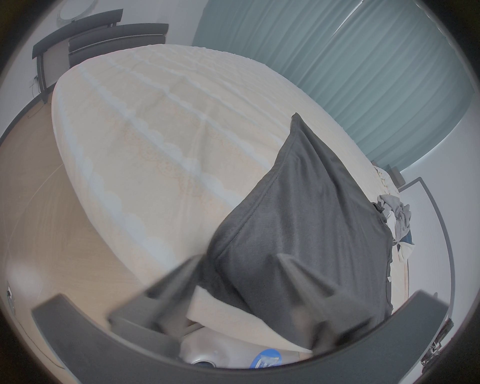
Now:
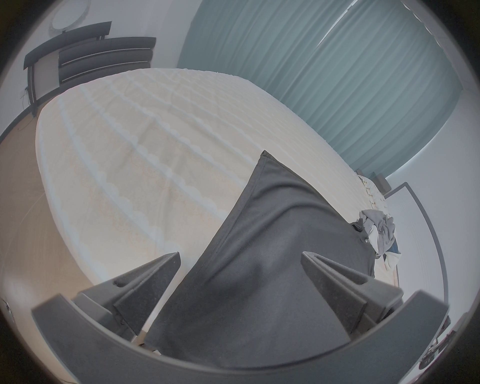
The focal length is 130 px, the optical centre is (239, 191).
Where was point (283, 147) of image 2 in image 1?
[306, 121]
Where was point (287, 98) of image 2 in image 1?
[303, 85]
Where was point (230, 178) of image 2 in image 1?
[263, 131]
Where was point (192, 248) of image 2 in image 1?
[232, 184]
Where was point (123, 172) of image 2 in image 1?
[154, 110]
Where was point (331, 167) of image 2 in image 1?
[350, 151]
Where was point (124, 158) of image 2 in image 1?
[155, 101]
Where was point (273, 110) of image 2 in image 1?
[292, 91]
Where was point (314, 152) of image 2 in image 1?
[333, 133]
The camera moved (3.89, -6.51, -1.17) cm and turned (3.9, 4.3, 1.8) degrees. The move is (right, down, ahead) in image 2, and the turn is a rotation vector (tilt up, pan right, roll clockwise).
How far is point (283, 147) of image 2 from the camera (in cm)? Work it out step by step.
In image 1: (306, 121)
Lens distortion: too large to triangulate
Estimated depth ≈ 40.8 cm
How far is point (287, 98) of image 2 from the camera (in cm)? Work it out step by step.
In image 1: (303, 85)
Lens distortion: too large to triangulate
Estimated depth ≈ 120.8 cm
